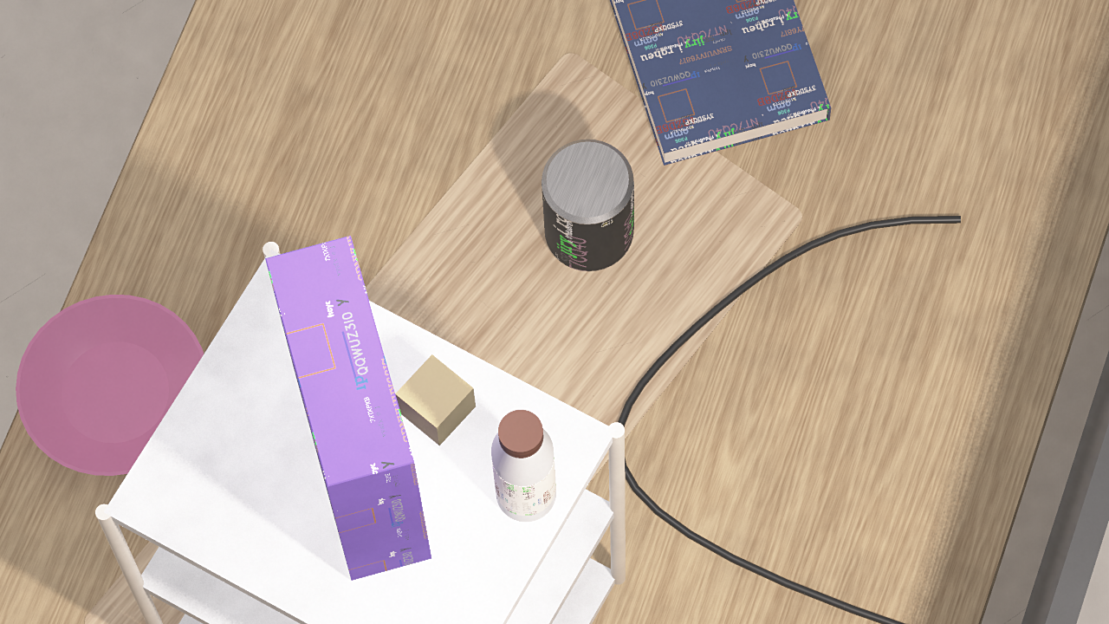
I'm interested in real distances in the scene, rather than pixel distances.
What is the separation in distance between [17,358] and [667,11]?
107.1 cm

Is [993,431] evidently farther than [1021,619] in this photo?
No

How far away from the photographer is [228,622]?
2.60 meters

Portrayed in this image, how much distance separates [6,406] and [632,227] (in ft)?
3.52

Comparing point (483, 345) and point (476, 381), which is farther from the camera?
point (483, 345)

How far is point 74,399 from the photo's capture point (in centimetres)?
286.5

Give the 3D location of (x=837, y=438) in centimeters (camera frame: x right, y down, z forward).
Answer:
(22.9, 10.2, 284.4)

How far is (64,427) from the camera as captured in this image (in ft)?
9.36

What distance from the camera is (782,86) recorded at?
2.93 meters

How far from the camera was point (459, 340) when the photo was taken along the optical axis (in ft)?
9.45

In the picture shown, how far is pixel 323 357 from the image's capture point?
227.2 cm

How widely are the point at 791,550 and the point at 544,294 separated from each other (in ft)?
0.97

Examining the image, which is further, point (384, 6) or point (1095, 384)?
point (1095, 384)

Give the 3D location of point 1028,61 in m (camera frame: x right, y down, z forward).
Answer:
(0.400, -0.212, 2.961)

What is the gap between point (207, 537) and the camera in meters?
2.45

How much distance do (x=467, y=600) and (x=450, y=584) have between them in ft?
0.05

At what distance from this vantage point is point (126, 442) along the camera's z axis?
2850 millimetres
